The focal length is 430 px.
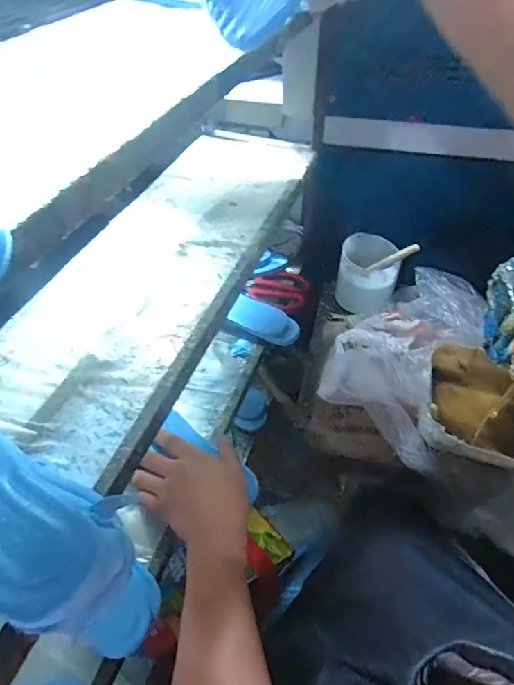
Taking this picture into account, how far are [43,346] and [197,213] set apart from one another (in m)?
0.271

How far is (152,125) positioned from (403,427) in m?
0.420

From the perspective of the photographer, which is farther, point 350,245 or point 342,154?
point 342,154

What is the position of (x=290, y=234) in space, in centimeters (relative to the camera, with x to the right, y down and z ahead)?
(6.2, -19.8, 78.1)

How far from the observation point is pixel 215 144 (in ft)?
2.246

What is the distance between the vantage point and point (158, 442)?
19.35 inches

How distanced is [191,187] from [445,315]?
39.5 centimetres

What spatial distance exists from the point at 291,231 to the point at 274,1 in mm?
520

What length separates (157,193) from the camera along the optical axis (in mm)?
589

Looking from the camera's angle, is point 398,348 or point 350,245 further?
point 350,245

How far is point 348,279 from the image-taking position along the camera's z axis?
64.3 cm

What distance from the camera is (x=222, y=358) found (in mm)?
637

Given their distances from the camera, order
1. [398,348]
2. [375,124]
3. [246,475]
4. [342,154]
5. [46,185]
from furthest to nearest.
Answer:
[342,154], [375,124], [398,348], [246,475], [46,185]

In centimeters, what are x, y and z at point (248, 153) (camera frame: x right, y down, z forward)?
(-1.4, -29.4, 66.4)

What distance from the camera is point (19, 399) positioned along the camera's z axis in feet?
1.208

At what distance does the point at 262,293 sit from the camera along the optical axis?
0.724 meters

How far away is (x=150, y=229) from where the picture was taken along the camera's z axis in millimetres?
540

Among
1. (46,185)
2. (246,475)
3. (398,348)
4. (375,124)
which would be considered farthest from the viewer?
(375,124)

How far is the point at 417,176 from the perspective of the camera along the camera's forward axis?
73.2 cm

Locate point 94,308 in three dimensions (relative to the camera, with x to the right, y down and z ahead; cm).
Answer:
(-16.9, -3.5, 44.4)

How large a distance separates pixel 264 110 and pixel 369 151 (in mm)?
207

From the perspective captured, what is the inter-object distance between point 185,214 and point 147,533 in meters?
0.395
